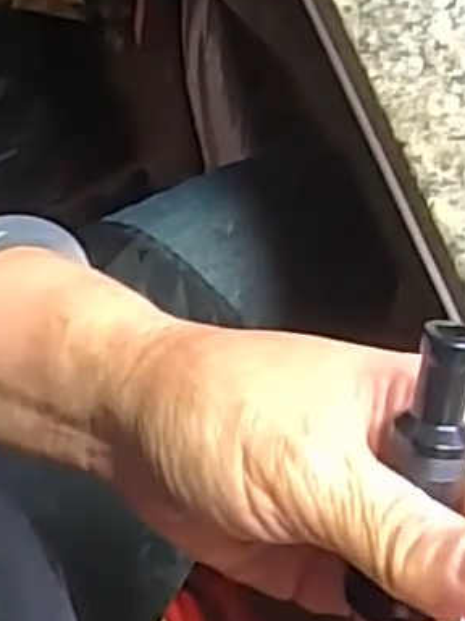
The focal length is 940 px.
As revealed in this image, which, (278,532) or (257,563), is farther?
(257,563)

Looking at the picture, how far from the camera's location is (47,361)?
9.38 inches

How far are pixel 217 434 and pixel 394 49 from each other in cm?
20.4

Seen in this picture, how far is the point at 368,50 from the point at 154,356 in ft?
0.59

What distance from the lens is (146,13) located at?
0.87 m

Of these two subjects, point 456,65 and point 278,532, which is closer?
point 278,532

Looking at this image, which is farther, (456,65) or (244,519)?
(456,65)

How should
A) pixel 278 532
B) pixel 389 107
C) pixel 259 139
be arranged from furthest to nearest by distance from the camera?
pixel 259 139
pixel 389 107
pixel 278 532

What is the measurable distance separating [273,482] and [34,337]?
0.263 feet

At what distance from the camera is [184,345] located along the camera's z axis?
219 mm

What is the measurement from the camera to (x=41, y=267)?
9.99 inches

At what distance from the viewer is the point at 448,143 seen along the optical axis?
1.085 feet

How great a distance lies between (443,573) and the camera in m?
0.17

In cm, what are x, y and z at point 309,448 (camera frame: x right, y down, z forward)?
(1.6, 2.8, 19.1)

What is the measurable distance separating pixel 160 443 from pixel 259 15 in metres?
0.67

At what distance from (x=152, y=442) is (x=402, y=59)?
0.657 feet

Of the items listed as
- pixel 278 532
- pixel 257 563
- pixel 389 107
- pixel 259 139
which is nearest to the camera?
pixel 278 532

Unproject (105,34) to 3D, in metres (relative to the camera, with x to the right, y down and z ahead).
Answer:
(-0.175, -0.384, 1.305)

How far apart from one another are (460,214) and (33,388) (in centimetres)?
15.9

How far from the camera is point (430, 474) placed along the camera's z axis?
191 mm

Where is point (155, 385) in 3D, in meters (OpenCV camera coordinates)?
(-0.017, 0.017, 0.214)

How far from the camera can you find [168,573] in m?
0.44

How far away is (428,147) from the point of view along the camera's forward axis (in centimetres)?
33.0
